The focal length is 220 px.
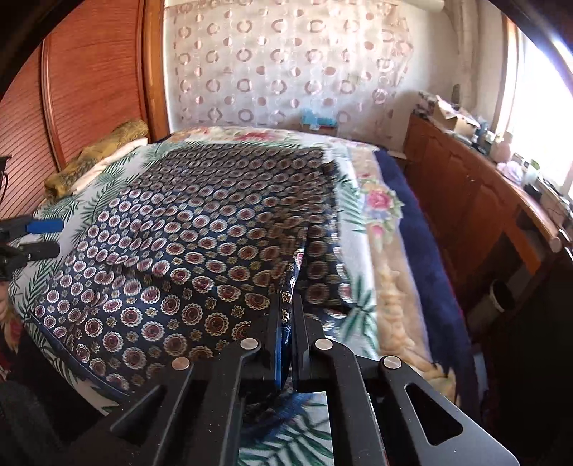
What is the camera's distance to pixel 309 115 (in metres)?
1.712

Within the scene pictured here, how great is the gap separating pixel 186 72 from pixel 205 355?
2.409 m

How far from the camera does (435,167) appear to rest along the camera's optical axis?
1.279 metres

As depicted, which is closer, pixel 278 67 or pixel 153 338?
pixel 153 338

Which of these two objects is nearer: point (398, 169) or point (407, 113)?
point (398, 169)

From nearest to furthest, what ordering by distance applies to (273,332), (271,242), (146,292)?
(273,332)
(146,292)
(271,242)

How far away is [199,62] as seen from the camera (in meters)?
1.457

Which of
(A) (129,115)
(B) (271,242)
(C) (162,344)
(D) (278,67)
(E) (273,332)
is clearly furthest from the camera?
(D) (278,67)

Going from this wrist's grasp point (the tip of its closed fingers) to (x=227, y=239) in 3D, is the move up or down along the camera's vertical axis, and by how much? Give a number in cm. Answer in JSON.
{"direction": "up", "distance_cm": 4.3}

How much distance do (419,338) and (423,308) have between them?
0.086 metres

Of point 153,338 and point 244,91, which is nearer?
point 153,338

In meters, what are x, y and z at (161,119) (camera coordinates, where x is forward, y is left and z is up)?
(1.789, 1.276, 1.310)

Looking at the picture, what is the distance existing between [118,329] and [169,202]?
0.174 metres

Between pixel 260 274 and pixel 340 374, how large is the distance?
0.141 m

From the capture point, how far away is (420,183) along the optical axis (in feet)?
4.885

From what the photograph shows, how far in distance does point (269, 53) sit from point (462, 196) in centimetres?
182.9

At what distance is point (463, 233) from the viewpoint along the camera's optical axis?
0.976m

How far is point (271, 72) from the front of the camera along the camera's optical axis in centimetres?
151.1

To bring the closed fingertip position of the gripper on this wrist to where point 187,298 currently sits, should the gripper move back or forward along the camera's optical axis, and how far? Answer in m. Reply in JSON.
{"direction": "forward", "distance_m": 0.044}

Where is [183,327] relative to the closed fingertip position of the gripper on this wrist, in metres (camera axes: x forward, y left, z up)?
(0.028, 0.082, -0.028)

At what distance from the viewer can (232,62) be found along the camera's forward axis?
145.4 cm

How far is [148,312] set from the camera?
0.162 metres

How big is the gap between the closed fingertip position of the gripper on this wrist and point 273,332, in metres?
0.045

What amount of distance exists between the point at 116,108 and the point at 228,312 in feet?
4.494

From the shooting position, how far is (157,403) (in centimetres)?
5.0

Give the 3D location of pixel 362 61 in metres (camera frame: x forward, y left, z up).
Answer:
(1.301, -0.646, 1.527)

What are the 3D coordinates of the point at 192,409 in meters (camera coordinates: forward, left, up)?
(0.052, 0.029, -0.051)
